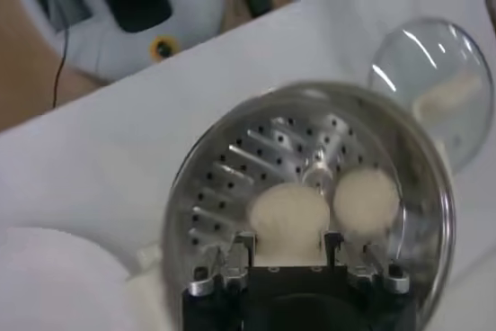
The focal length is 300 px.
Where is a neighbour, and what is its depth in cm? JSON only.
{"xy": [366, 198], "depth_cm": 31.8}
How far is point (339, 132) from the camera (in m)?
0.346
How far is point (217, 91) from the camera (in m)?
0.458
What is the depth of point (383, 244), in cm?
36.9
